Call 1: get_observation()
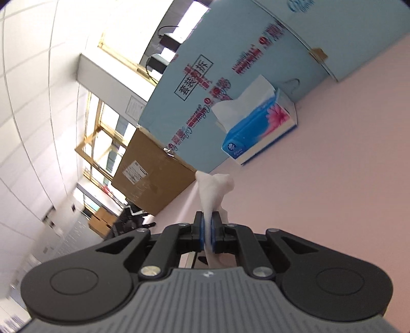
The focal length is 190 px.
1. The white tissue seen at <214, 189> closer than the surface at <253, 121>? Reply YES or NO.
YES
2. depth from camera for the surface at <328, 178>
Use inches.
7.2 inches
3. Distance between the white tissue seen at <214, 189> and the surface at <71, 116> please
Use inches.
145.2 inches
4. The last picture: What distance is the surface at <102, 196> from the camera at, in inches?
186.5 inches
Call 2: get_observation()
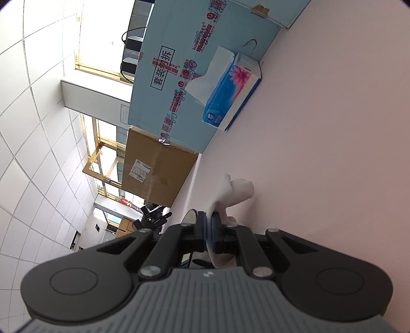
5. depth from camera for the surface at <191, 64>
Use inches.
16.7 inches
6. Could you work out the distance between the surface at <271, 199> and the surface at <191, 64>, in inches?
15.7 inches
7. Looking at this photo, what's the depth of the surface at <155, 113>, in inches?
22.2 inches
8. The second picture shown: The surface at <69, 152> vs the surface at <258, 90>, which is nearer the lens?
the surface at <258, 90>
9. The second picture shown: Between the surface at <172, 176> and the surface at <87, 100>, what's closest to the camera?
the surface at <172, 176>
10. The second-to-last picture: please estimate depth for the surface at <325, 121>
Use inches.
9.6 inches
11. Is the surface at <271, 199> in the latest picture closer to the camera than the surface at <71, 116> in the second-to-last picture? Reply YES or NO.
YES
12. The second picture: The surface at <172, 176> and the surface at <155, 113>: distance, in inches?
13.5 inches
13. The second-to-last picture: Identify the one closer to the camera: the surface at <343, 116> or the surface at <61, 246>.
the surface at <343, 116>
